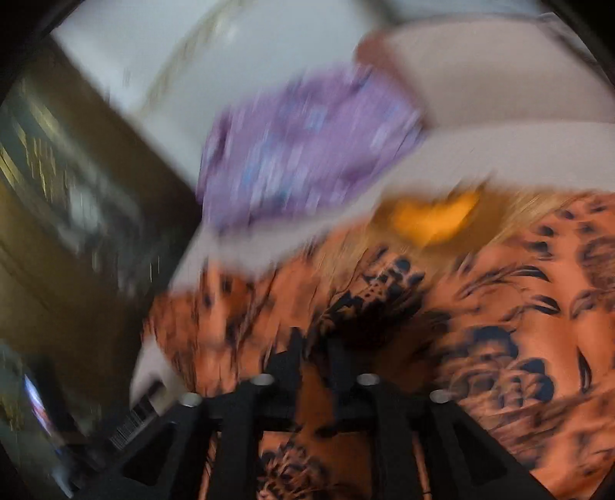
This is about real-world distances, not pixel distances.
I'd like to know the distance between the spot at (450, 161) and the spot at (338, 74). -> A string stretched from the spot at (450, 161) to the spot at (338, 74) would measure 0.270 m.
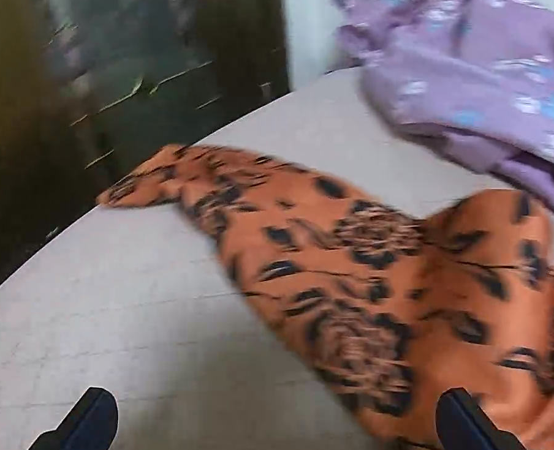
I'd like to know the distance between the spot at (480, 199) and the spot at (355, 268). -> A string stretched from the spot at (480, 199) to the spot at (355, 268) would measure 0.094 m.
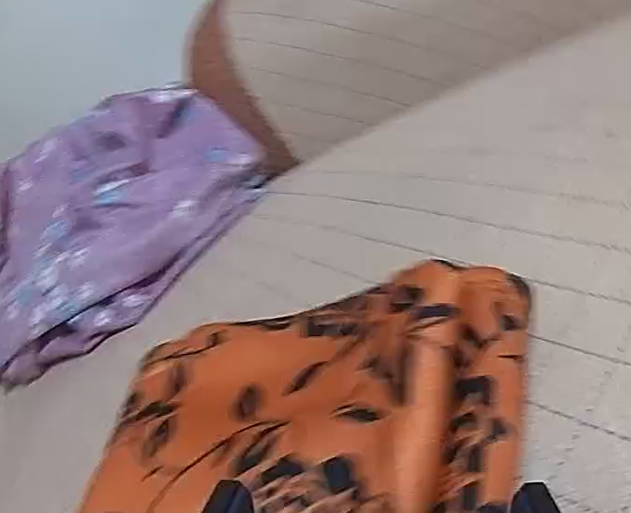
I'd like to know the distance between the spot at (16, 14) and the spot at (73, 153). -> A string stretched from the spot at (16, 14) to the spot at (73, 153) would measure 0.386 m.
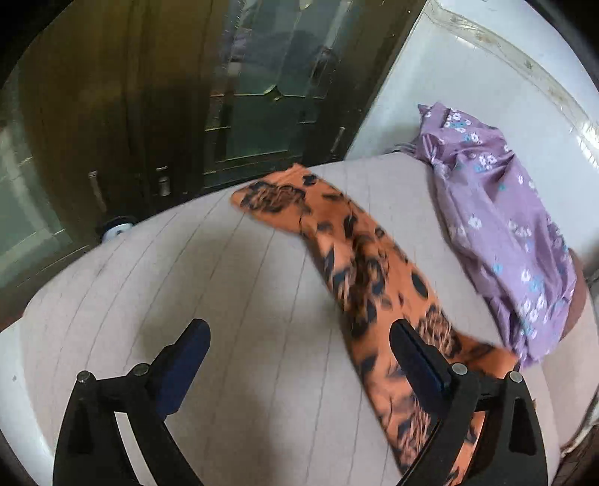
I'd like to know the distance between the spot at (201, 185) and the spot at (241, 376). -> A string stretched from the spot at (201, 185) to the spot at (241, 376) would measure 0.580 m.
